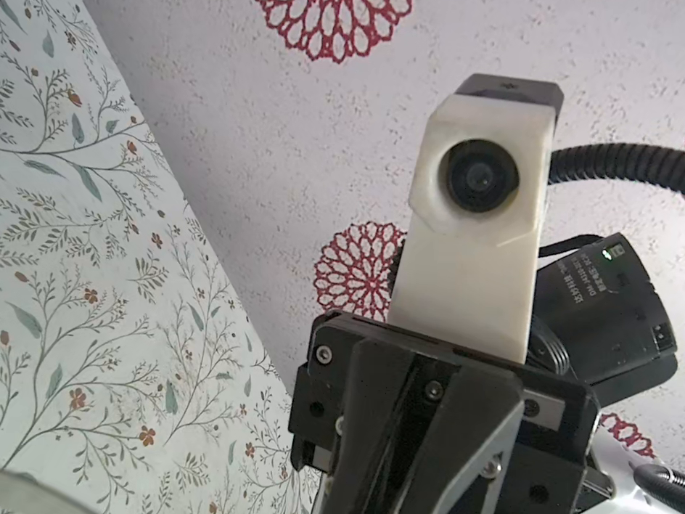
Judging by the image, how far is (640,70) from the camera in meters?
0.581

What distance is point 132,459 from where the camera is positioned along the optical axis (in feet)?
1.297

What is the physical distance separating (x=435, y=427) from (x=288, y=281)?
60.2 centimetres

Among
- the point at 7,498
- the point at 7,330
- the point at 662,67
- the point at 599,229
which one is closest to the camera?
the point at 7,498

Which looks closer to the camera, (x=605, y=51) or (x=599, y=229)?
(x=605, y=51)

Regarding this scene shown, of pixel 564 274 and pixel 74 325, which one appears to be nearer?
pixel 564 274

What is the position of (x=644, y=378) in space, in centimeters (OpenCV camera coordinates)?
(13.8, 5.3, 22.4)

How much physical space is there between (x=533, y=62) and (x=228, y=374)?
1.613ft

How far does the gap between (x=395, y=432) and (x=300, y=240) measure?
22.60 inches

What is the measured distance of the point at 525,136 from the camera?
0.432 ft

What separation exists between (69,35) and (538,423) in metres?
0.585

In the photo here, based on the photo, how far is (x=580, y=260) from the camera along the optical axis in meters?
0.230

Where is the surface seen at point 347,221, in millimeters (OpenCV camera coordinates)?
(4, -42, 684)

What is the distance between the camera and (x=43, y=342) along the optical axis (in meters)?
0.363

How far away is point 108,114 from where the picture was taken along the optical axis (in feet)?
1.792

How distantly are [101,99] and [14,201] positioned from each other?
194mm

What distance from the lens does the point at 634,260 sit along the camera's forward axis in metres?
0.219

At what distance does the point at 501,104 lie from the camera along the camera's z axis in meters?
0.136

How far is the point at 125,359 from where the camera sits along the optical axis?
1.414ft

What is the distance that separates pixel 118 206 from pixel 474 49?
0.430 meters

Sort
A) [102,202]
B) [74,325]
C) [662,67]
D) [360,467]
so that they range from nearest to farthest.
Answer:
[360,467] → [74,325] → [102,202] → [662,67]

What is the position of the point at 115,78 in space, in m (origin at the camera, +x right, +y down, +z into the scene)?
(-0.265, -0.189, 0.586)

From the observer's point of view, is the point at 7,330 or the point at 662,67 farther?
the point at 662,67
